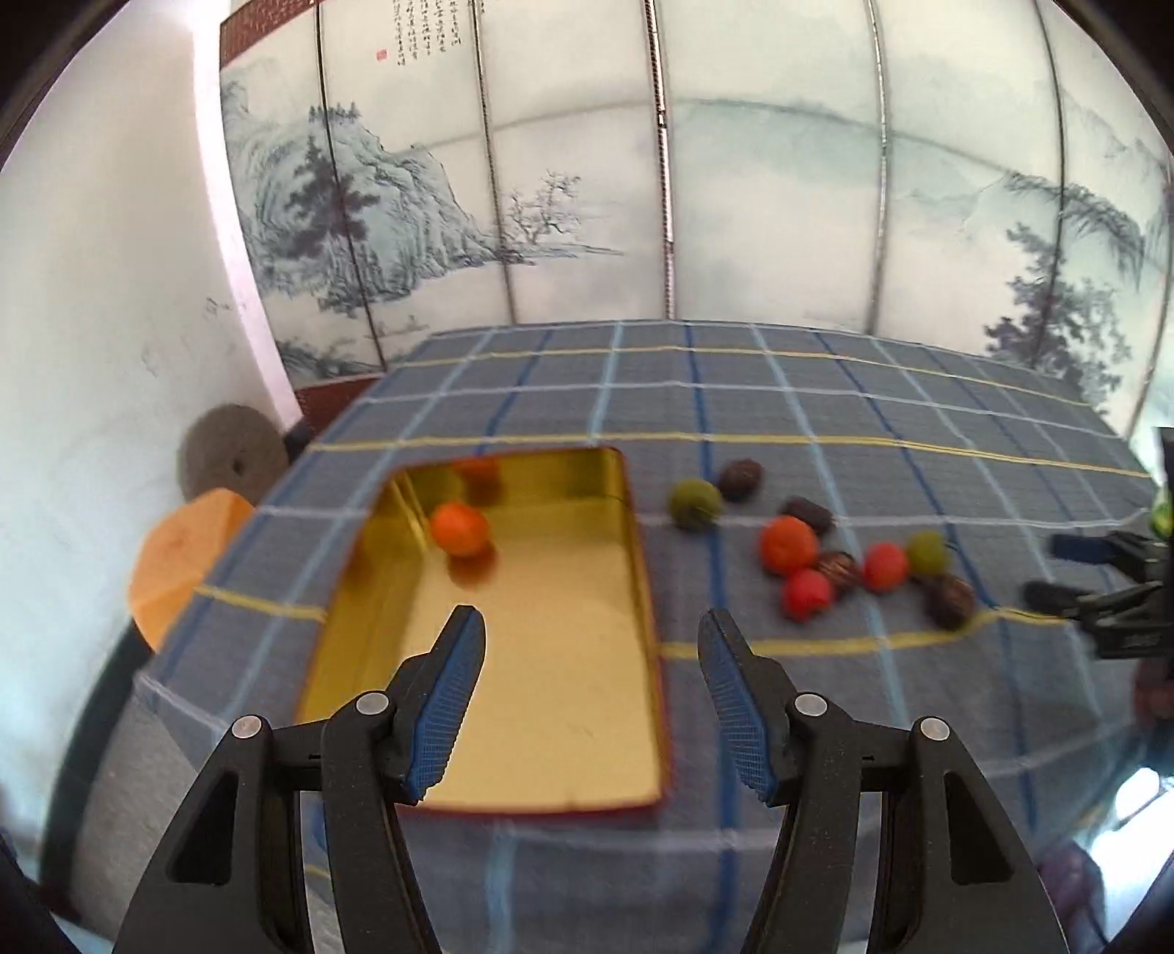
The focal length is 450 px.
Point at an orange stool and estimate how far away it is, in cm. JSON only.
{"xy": [213, 528], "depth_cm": 62.3}
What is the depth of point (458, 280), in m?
1.167
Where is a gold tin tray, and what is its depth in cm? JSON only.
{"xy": [564, 723], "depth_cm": 21.5}
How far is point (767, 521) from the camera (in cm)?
31.5
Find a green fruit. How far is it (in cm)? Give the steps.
Location: (695, 505)
Endpoints: (668, 505), (723, 505)
Span in the image = 723 - 668 = 55 px
Actual span ≈ 3.8 cm
Depth = focal length · actual span / span in the image = 450 · 3.8 / 55 = 31.1 cm
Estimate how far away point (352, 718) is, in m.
0.068
